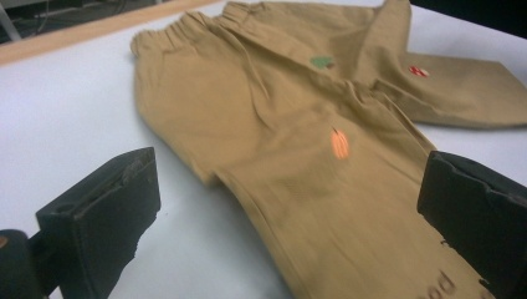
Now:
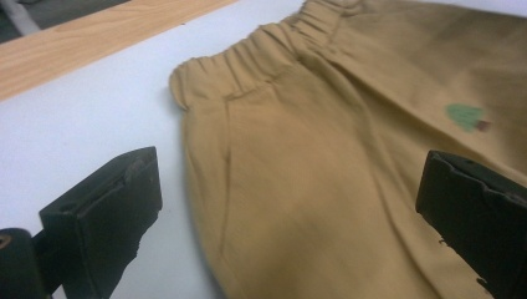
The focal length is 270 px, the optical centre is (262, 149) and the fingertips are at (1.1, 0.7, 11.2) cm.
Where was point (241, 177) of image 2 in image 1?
[168, 86]
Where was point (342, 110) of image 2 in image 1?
[235, 55]
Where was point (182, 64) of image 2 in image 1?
[137, 33]
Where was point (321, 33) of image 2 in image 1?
[234, 22]
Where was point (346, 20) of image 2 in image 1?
[252, 16]
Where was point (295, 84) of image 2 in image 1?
[207, 43]
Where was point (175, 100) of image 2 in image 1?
[133, 53]
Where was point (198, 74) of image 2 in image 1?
[147, 37]
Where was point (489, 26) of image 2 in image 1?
[341, 13]
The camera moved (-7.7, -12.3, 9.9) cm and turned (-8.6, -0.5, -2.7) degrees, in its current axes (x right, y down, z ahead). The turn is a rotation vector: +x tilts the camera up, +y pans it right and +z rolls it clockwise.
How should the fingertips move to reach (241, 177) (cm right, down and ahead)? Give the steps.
Same point in image 1: (168, 86)
Lens distortion: small
With the camera's turn undone = (168, 86) rotated by (8.6, 0.5, 2.7) degrees = (170, 37)
Shift in y = 37 − 177 = -140 px
Pixels from centre = 37 − 149 = -112 px
Depth = (focal length × move down − pixels from centre × move ahead) ÷ shift = (270 × (-12.3) − (-112) × 9.9) ÷ (-140) = (-3321 − (-1108.8)) ÷ (-140) = -2212.2 ÷ (-140) = 15.8 cm
Right of the camera = (x − centre x) × depth ÷ focal length = (241 − 262) × 15.8 ÷ 270 = -1.2 cm
Down from the camera = (y − centre y) × depth ÷ focal length = (177 − 149) × 15.8 ÷ 270 = 1.6 cm
Offset = (right, down, depth) − fingertips = (-1.2, 1.6, 15.8) − (1.1, 0.7, 11.2) = (-2.3, 0.9, 4.6) cm
Is that point where the fingertips would close? no
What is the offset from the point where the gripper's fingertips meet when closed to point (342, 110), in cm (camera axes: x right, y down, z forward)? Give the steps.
Same point in image 1: (235, 55)
Lens distortion: small
With the camera's turn undone = (235, 55) rotated by (8.6, 0.5, 2.7) degrees = (241, 6)
Shift in y = 6 − 110 = -104 px
Pixels from centre = 6 − 149 = -143 px
Depth = (focal length × move down − pixels from centre × move ahead) ÷ shift = (270 × (-12.3) − (-143) × 9.9) ÷ (-104) = (-3321 − (-1415.7)) ÷ (-104) = -1905.3 ÷ (-104) = 18.3 cm
Right of the camera = (x − centre x) × depth ÷ focal length = (342 − 262) × 18.3 ÷ 270 = 5.4 cm
Down from the camera = (y − centre y) × depth ÷ focal length = (110 − 149) × 18.3 ÷ 270 = -2.6 cm
Offset = (right, down, depth) − fingertips = (5.4, -2.6, 18.3) − (1.1, 0.7, 11.2) = (4.3, -3.3, 7.1) cm
Is that point where the fingertips would close? no
